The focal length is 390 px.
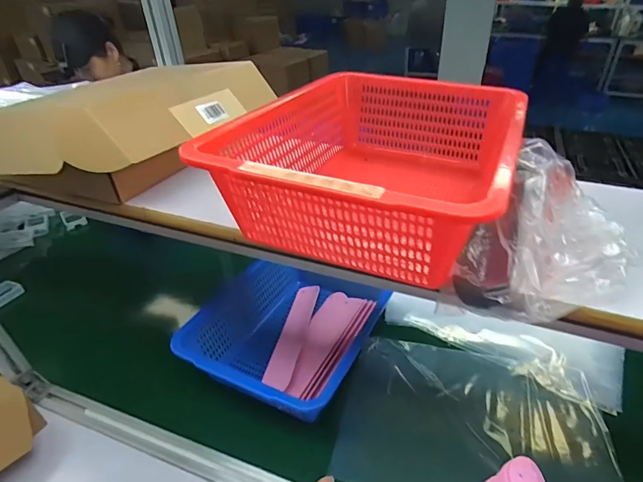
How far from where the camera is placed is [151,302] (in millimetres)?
1558

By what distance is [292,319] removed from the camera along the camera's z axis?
85.6 centimetres

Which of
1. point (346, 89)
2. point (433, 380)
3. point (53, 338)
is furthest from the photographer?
point (53, 338)

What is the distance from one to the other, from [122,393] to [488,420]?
131.9cm

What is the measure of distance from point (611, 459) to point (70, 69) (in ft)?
5.591

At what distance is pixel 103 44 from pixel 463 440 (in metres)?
1.535

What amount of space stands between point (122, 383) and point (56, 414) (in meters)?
0.838

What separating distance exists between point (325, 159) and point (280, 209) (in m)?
0.278

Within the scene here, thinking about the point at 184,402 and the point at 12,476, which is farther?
the point at 184,402

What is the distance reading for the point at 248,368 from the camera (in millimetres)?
764

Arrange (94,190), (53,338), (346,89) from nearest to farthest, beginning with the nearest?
(94,190) < (346,89) < (53,338)

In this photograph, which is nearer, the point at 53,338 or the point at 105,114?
the point at 105,114

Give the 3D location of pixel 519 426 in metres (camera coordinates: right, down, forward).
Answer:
(0.337, 0.315, 0.634)

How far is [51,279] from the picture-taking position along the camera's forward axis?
1.351 meters

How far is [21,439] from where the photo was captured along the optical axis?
0.643 m

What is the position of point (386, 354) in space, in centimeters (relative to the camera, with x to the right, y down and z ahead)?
(13.3, 22.7, 77.8)

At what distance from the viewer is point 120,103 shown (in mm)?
525

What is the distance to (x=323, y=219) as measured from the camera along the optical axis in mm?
366

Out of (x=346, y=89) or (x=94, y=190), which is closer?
(x=94, y=190)

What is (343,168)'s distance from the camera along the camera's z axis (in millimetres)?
634

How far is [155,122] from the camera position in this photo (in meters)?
0.543

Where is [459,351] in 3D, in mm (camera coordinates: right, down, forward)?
(281, 224, 769)

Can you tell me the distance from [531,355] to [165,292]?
1.301 metres
